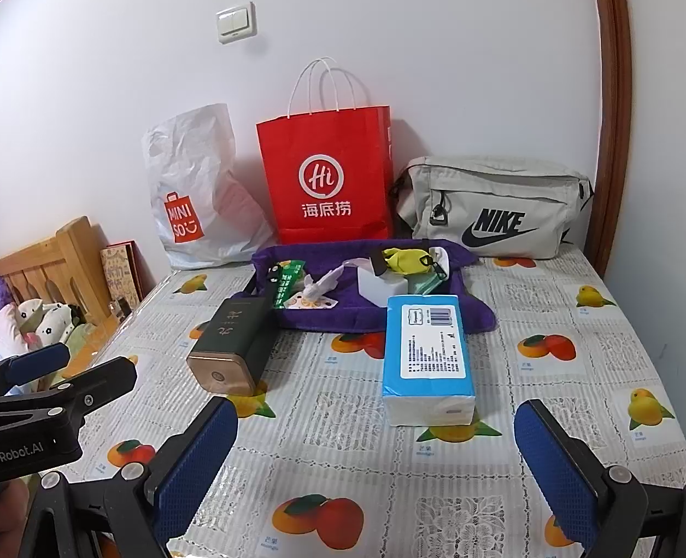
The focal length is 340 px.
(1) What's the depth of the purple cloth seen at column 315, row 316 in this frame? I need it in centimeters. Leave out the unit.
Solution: 45.5
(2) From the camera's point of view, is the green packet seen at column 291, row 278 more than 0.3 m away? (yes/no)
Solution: Yes.
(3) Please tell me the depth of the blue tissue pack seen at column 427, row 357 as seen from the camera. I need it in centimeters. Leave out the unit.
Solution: 32.4
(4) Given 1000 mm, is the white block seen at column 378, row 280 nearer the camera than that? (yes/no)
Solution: Yes.
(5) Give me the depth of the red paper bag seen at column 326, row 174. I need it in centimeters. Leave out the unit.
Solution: 59.5
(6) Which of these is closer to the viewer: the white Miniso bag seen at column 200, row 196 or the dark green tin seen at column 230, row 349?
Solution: dark green tin
